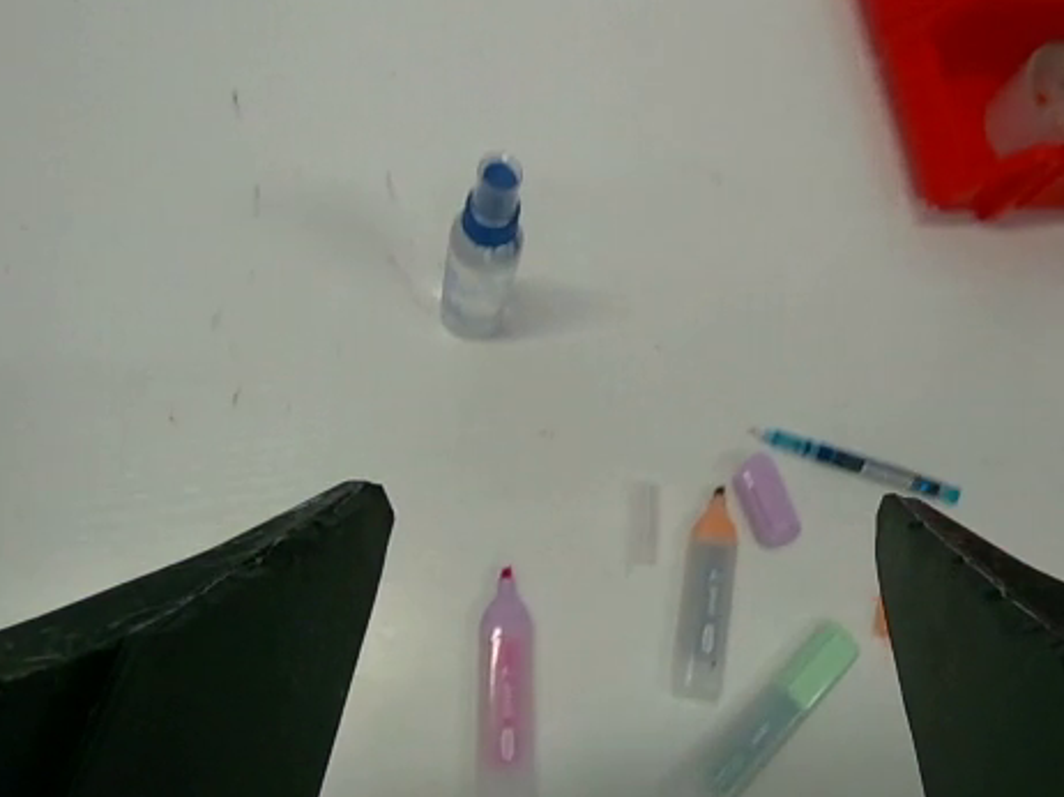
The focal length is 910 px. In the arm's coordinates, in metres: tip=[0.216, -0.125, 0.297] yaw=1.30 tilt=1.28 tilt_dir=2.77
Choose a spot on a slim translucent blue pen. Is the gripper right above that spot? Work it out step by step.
Slim translucent blue pen: pixel (897, 477)
Spot straight below the gripper: (457, 669)
Error right in the picture ≈ 0.223 m
Error up in the picture ≈ 0.106 m
Picture right, in the arm's axes = (cos(yaw), sin(yaw)) = (cos(1.30), sin(1.30)) = (0.267, 0.964)
Picture up, in the arm's axes = (-sin(yaw), cos(yaw)) = (-0.964, 0.267)
Move = error right × picture right + error up × picture up = 0.223 × (0.267, 0.964) + 0.106 × (-0.964, 0.267) = (-0.043, 0.243) m
Target = tip + move = (0.216, -0.125) + (-0.043, 0.243) = (0.173, 0.118) m
Distance to move = √((-0.043)² + 0.243²) = 0.247 m
Lined up (within 0.02 m)? 0.247 ≥ 0.02, so no
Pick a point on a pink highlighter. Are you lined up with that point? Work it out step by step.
Pink highlighter: pixel (507, 629)
Spot straight below the gripper: (457, 669)
Error right in the picture ≈ 0.020 m
Error up in the picture ≈ 0.017 m
Picture right, in the arm's axes = (cos(yaw), sin(yaw)) = (cos(1.30), sin(1.30)) = (0.267, 0.964)
Picture up, in the arm's axes = (-sin(yaw), cos(yaw)) = (-0.964, 0.267)
Move = error right × picture right + error up × picture up = 0.020 × (0.267, 0.964) + 0.017 × (-0.964, 0.267) = (-0.011, 0.024) m
Target = tip + move = (0.216, -0.125) + (-0.011, 0.024) = (0.205, -0.101) m
Distance to move = √((-0.011)² + 0.024²) = 0.026 m
Lined up (within 0.02 m)? 0.026 ≥ 0.02, so no
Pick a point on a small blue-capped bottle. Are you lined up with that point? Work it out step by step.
Small blue-capped bottle: pixel (487, 238)
Spot straight below the gripper: (457, 669)
Error right in the picture ≈ -0.013 m (measured parallel to the ground, though from here the point appears right of the landing spot)
Error up in the picture ≈ 0.158 m
Picture right, in the arm's axes = (cos(yaw), sin(yaw)) = (cos(1.30), sin(1.30)) = (0.267, 0.964)
Picture up, in the arm's axes = (-sin(yaw), cos(yaw)) = (-0.964, 0.267)
Move = error right × picture right + error up × picture up = -0.013 × (0.267, 0.964) + 0.158 × (-0.964, 0.267) = (-0.156, 0.030) m
Target = tip + move = (0.216, -0.125) + (-0.156, 0.030) = (0.060, -0.095) m
Distance to move = √((-0.156)² + 0.030²) = 0.159 m
Lined up (within 0.02 m)? 0.159 ≥ 0.02, so no
